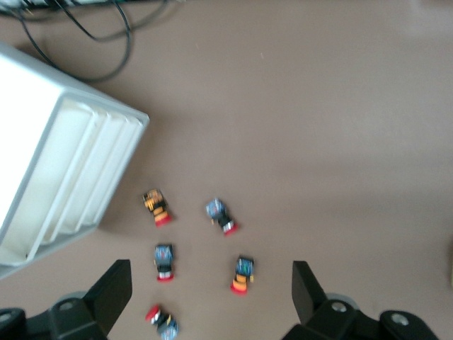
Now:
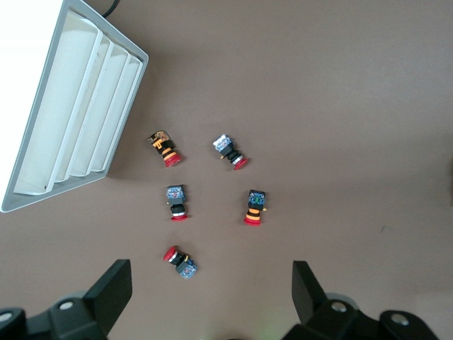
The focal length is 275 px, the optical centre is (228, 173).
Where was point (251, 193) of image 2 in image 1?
[240, 260]
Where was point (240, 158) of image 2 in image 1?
[230, 223]
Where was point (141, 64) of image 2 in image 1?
[140, 125]
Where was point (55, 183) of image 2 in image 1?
[39, 247]
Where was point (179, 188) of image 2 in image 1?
[167, 249]
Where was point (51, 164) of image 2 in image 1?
[35, 232]
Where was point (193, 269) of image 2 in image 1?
[175, 331]
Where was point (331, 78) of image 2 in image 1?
[328, 151]
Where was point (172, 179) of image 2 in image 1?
[161, 238]
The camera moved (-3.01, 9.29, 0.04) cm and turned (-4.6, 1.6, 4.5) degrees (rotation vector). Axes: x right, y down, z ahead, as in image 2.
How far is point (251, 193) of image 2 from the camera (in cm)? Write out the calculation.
Same point in image 1: (240, 260)
Lens distortion: small
Without the rotation = (240, 260) rotated by (4.6, -1.6, -4.5) degrees = (238, 235)
Disparity in y = 235 - 193 = 42 px
Pixels from centre = 235 - 173 = 62 px
Depth = (focal length · move down - pixels from centre · move ahead) / disparity = (275 · 9.29 - 62 · 0.04) / 42 = (2554.75 - 2.48) / 42 = 2552.27 / 42 = 60.8 cm
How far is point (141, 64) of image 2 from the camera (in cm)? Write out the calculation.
Same point in image 1: (140, 125)
Lens distortion: small
Without the rotation = (140, 125) rotated by (4.6, -1.6, -4.5) degrees = (125, 109)
Disparity in y = 109 - 64 = 45 px
Pixels from centre = 109 - 173 = -64 px
Depth = (focal length · move down - pixels from centre · move ahead) / disparity = (275 · 9.29 - (-64) · 0.04) / 45 = (2554.75 - (-2.56)) / 45 = 2557.31 / 45 = 56.8 cm
